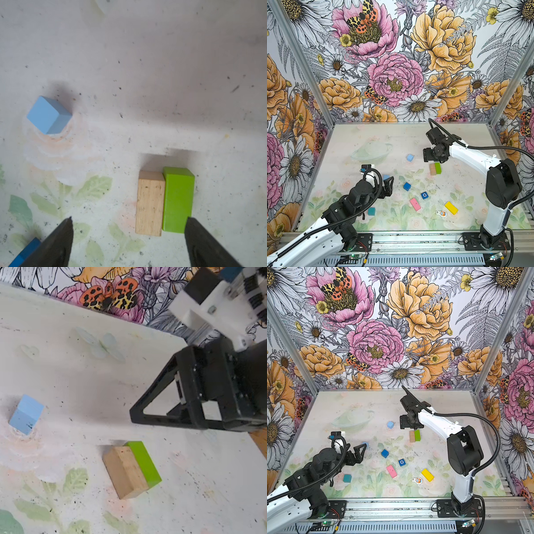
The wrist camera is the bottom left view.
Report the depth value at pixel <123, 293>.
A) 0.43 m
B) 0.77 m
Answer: B
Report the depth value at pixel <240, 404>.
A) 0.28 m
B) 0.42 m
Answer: A
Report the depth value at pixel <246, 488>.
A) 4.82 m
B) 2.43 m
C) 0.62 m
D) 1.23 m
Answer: C
